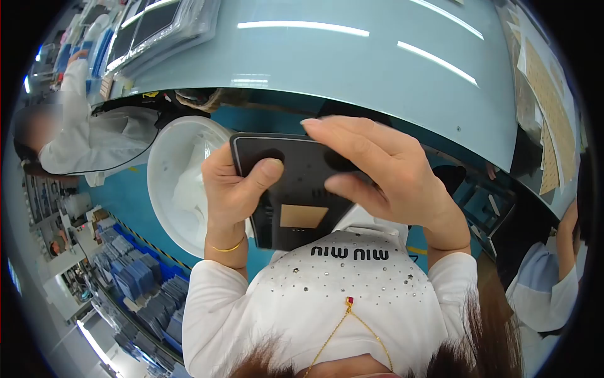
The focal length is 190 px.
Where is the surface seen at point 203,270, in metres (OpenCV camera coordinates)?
(-0.148, 0.115, 0.261)

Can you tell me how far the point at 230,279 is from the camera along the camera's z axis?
273mm

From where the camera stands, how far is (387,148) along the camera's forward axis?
12.4 cm

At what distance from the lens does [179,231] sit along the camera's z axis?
2.303 feet

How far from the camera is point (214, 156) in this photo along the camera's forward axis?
152mm

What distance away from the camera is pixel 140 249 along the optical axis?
64.16 inches

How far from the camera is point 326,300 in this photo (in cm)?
18.8

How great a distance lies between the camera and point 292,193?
12.28 inches

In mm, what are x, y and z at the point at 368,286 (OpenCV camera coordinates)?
(84, 107, 201)

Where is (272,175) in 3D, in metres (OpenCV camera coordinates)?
(-0.020, -0.017, 0.155)

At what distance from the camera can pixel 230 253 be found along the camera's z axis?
0.935 ft

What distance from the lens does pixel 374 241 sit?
254 mm
